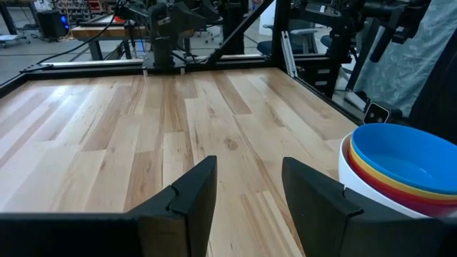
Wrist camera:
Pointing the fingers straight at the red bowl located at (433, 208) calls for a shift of 16.4 centimeters right and 7.3 centimeters down.
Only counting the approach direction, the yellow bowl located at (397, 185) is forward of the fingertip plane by 8.3 centimeters.
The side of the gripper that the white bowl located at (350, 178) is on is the right.
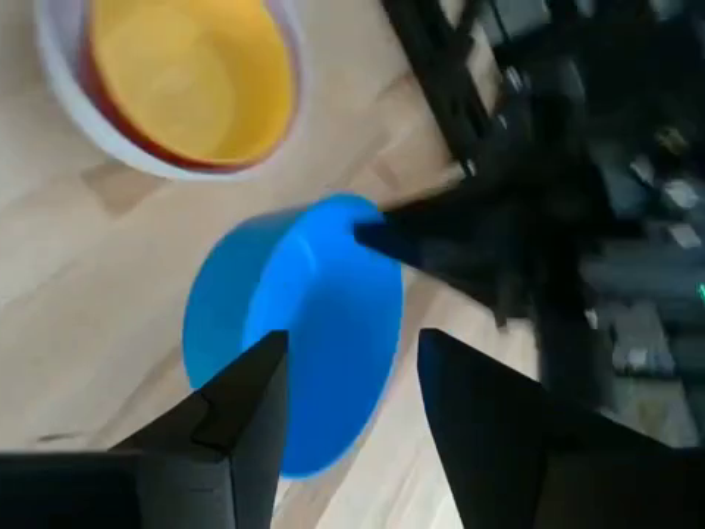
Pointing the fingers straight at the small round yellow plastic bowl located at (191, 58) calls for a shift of 9.0 centimeters left and 7.4 centimeters up.
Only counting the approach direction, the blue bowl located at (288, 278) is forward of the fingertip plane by 11.9 centimeters.
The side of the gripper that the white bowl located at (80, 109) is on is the left.
